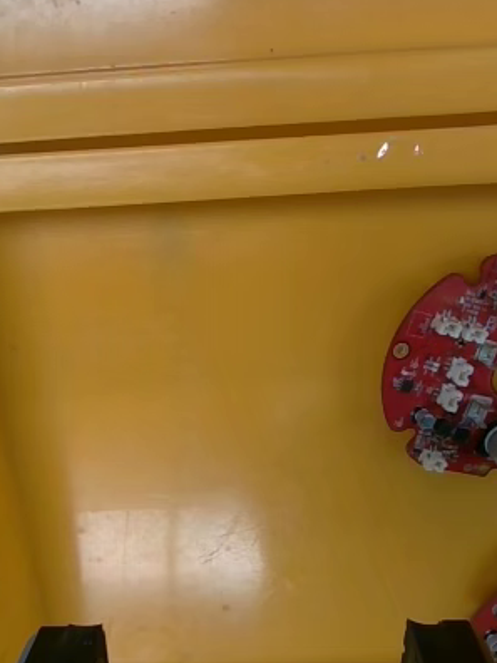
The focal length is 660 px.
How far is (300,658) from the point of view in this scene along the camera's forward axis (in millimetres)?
312

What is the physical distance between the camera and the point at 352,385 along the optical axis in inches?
10.44

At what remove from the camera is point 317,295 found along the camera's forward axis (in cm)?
25.3

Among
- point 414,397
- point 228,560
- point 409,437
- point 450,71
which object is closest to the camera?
point 450,71

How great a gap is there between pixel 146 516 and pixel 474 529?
0.144 metres

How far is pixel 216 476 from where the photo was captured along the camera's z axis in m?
0.280

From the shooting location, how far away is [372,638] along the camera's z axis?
12.11 inches

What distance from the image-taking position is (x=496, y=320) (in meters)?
0.243

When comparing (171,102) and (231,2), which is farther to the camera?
(231,2)

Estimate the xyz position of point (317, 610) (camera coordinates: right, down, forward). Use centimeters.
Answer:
(3.2, 12.9, 30.3)

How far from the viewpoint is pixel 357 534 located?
0.948 ft

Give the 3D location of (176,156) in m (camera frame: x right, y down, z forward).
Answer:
(-0.019, -0.047, 0.176)

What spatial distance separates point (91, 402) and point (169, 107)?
138mm

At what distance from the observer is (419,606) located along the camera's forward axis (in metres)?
0.301

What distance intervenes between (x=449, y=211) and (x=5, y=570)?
230 mm

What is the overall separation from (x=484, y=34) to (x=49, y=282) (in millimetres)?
181

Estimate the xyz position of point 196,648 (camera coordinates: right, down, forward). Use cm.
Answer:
(-2.5, 15.1, 31.1)

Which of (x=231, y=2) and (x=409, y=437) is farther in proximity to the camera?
(x=409, y=437)

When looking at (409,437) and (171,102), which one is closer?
(171,102)

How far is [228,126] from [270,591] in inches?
8.43

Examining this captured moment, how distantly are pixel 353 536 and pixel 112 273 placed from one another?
154 millimetres

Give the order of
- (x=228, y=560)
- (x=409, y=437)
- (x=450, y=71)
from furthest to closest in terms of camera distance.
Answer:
(x=228, y=560) → (x=409, y=437) → (x=450, y=71)

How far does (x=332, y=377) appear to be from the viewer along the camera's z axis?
26.4 cm
